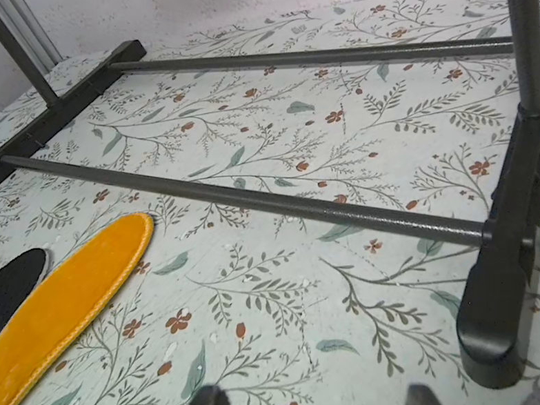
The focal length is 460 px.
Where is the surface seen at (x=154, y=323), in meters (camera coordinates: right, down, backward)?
(-0.075, 0.073, -0.327)

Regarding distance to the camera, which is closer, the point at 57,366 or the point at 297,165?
the point at 57,366

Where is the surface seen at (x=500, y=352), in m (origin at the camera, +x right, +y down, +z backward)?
(0.099, 0.058, -0.195)

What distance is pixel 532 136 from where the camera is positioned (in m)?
0.26

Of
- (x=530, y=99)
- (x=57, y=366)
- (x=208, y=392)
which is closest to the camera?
(x=208, y=392)

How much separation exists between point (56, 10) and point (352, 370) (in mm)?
840

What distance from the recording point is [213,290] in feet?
1.07

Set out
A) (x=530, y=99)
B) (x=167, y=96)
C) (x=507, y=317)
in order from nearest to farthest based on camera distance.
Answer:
(x=507, y=317), (x=530, y=99), (x=167, y=96)

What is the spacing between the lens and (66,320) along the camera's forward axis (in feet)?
1.16

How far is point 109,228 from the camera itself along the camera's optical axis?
16.38 inches

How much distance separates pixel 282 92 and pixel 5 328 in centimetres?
30.2

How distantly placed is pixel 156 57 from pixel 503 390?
2.054 ft

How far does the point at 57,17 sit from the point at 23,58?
312mm

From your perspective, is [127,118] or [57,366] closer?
[57,366]

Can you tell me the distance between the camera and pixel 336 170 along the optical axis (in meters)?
0.36

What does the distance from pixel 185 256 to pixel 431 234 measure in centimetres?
18.5

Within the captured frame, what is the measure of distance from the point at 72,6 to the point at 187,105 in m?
0.44

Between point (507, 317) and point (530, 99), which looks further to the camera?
point (530, 99)

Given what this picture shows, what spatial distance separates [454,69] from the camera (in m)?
0.38

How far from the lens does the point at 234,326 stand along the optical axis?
0.973ft

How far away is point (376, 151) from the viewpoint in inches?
13.87

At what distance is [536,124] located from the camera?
26.7cm

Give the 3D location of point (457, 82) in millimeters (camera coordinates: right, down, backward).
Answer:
(159, -95, -368)
